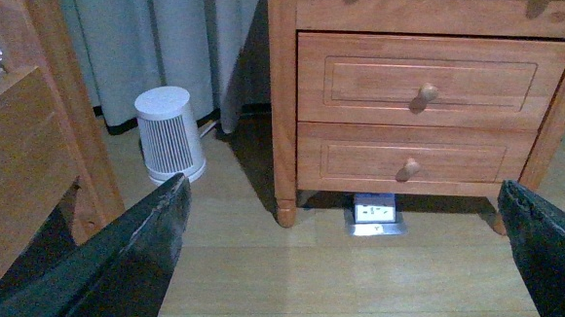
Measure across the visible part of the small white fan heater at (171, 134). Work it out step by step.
Real span: about 11.4 cm
Endpoints: (141, 142), (196, 129)
Span in the image = sqrt((196 - 141)^2 + (142 - 129)^2) = 57 px
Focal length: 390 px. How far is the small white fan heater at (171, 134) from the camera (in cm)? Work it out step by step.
Depth = focal length * real span / span in the image = 390 * 11.4 / 57 = 78.0 cm
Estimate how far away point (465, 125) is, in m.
0.594
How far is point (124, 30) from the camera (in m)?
0.833
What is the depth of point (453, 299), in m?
0.622
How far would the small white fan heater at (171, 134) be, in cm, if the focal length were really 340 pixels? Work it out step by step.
Depth = focal length * real span / span in the image = 340 * 11.4 / 57 = 68.0 cm
